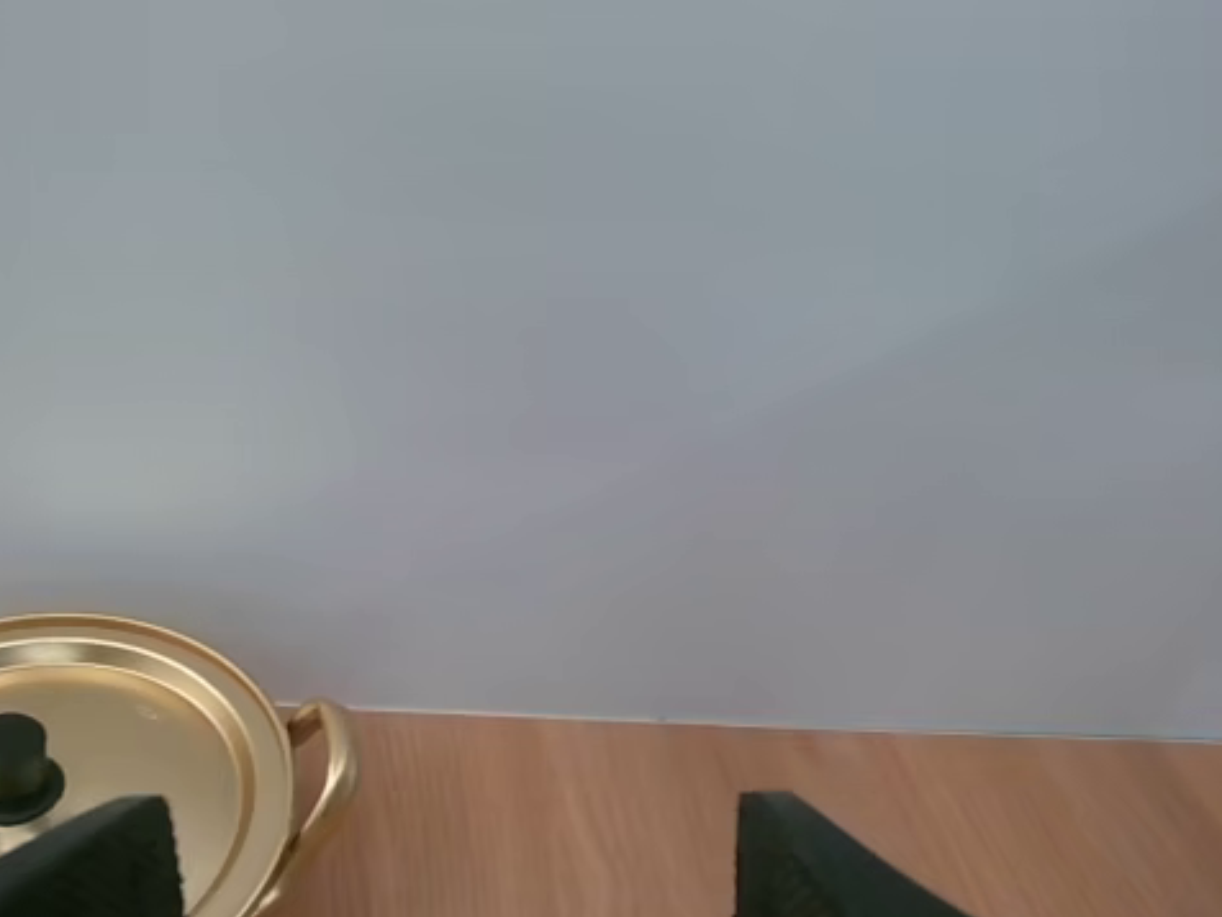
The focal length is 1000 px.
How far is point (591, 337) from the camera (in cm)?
35.4
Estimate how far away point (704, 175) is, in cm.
32.0
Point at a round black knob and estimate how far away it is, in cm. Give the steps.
Position in the image: (14, 789)
Endpoints: (4, 716), (19, 823)
Size in pixels = sqrt((19 - 4)**2 + (823 - 716)**2) = 108 px
Actual size ~ 3.4 cm
Depth = focal length * actual size / size in pixels = 1000 * 3.4 / 108 = 31.5 cm
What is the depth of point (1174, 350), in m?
0.38
